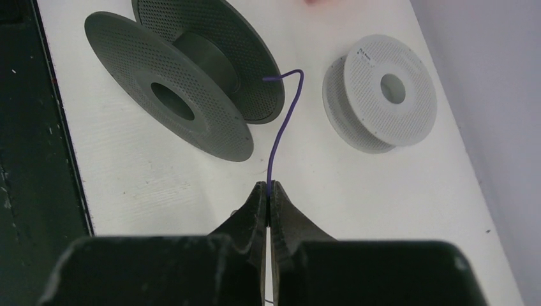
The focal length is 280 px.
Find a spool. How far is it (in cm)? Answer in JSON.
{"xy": [380, 103], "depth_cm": 43.9}
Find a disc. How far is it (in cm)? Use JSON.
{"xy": [160, 78], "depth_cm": 23.6}
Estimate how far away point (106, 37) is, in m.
0.23
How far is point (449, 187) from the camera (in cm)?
55.6
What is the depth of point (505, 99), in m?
0.53
